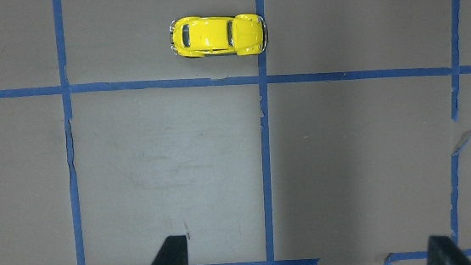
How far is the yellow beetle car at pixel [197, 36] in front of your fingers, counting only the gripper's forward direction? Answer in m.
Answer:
Around 0.293 metres
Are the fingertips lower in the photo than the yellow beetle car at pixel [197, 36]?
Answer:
Yes
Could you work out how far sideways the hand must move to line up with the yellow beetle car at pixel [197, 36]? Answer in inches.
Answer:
4.0 inches left
